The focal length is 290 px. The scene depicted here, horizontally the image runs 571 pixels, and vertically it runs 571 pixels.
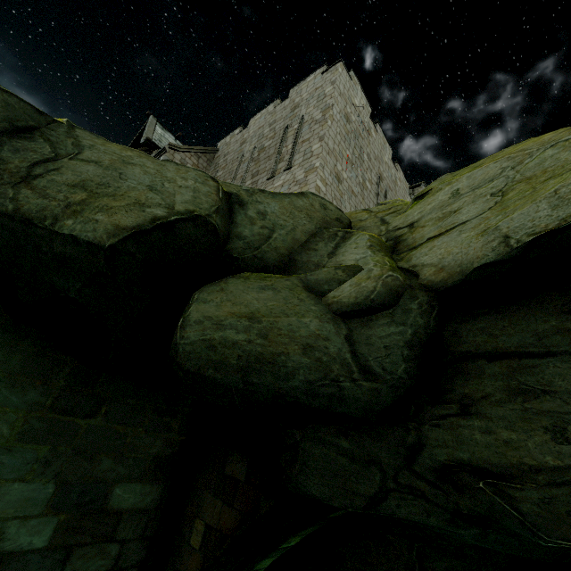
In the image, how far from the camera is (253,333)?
364 centimetres

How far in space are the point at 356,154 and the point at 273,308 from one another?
12.0 metres

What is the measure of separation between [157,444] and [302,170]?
381 inches

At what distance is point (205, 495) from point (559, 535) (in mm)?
5370

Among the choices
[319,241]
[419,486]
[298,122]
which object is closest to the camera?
[419,486]

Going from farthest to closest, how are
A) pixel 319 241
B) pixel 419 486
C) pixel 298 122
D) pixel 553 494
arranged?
pixel 298 122 → pixel 319 241 → pixel 419 486 → pixel 553 494

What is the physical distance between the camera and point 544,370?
10.3 feet

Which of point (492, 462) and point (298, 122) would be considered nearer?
point (492, 462)

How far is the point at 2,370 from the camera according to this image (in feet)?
13.9

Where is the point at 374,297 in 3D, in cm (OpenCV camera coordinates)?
(118, 16, 380)

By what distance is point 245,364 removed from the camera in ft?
11.6

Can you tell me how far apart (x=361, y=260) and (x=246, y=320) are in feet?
6.43

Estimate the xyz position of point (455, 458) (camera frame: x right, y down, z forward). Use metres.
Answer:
(2.02, 2.06, 3.40)

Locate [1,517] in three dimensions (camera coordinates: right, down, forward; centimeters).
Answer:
(-401, 327, 403)

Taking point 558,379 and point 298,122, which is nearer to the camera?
point 558,379

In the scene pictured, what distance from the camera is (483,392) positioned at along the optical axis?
3.45 m

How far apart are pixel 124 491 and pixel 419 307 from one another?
6.03m

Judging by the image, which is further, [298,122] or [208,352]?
[298,122]

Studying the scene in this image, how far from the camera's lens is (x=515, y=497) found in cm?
298

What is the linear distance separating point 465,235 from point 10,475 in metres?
7.15

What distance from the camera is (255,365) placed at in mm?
3537

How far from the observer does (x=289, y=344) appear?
3.67 meters

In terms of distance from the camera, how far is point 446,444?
347cm
